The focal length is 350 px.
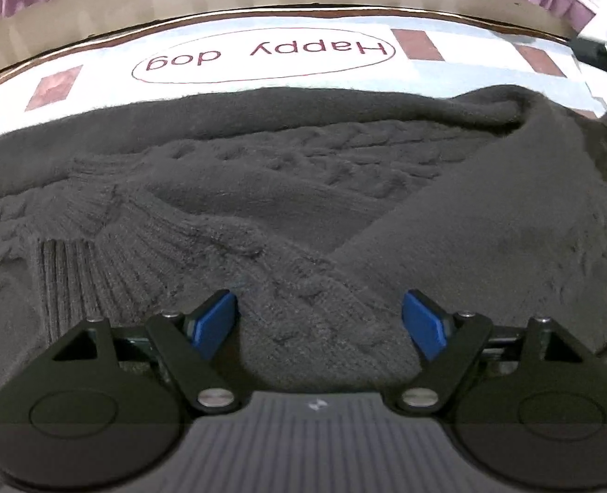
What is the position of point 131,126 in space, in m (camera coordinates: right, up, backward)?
(-0.131, 0.088, -0.229)

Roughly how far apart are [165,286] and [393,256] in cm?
11.5

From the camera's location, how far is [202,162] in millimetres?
201

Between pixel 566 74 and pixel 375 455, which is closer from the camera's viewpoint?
pixel 375 455

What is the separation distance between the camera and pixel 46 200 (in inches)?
7.96

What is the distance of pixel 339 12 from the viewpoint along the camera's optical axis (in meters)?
0.35

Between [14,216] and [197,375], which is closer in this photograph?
[197,375]

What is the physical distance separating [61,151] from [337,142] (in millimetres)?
221

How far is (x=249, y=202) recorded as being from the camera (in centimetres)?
18.7

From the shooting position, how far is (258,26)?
1.079 feet

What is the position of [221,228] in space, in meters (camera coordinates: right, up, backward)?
(-0.042, 0.009, -0.178)

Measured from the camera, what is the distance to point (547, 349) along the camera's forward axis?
0.08m

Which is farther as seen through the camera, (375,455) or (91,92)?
(91,92)

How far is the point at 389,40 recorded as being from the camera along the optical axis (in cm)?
32.3

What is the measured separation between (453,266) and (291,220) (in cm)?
8.7

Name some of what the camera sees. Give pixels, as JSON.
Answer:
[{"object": "dark grey cable-knit sweater", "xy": [293, 188]}]

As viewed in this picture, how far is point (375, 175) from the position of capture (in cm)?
21.0

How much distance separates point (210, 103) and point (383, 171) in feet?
0.44
